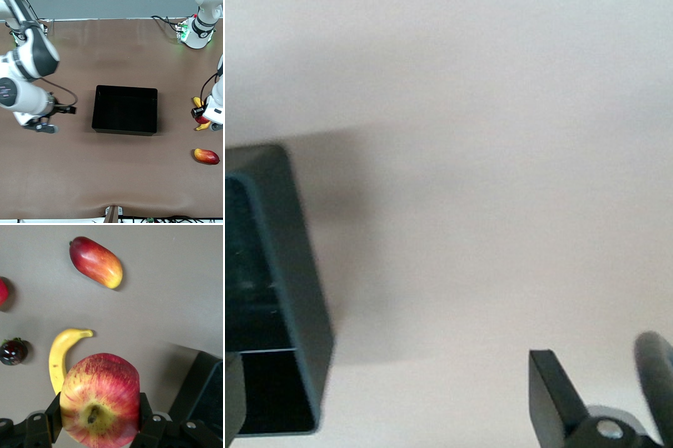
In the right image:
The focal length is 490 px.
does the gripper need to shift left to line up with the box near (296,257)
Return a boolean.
True
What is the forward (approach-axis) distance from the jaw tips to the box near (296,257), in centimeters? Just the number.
23.3
